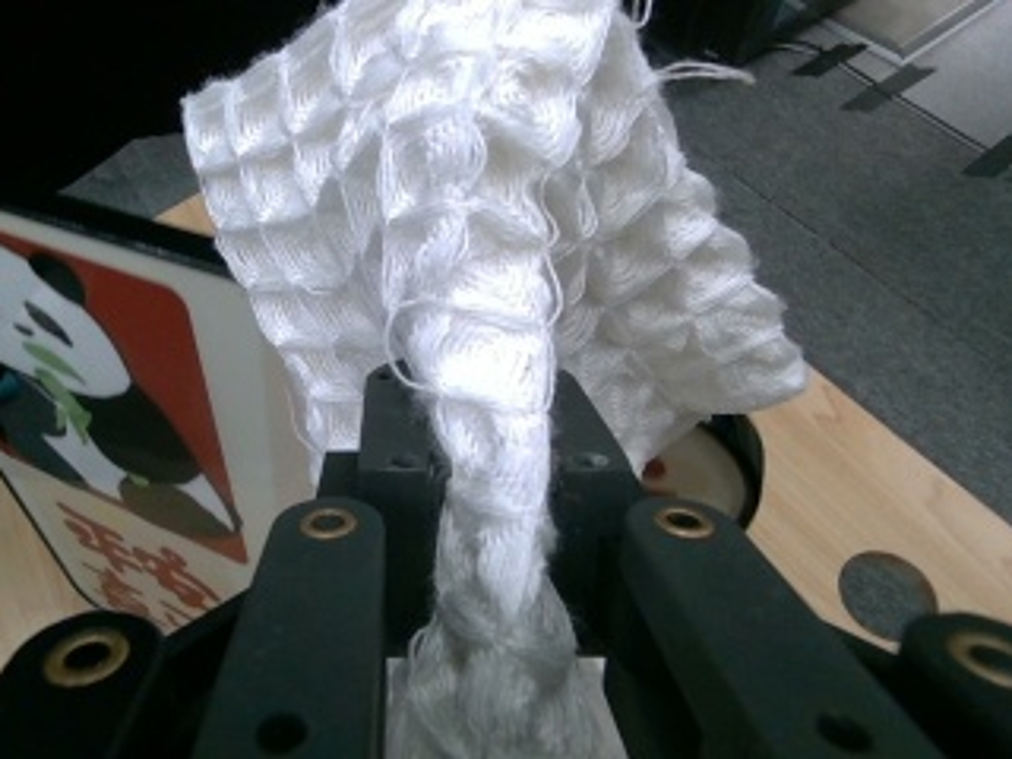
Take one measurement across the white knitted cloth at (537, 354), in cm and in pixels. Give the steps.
Real size: about 8.5 cm
Edge pixels: (306, 433), (752, 281)
Size in the image = sqrt((752 - 306)^2 + (433 - 281)^2) = 471 px
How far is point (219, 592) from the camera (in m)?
0.319
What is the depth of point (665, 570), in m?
0.064
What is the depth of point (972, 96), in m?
1.396
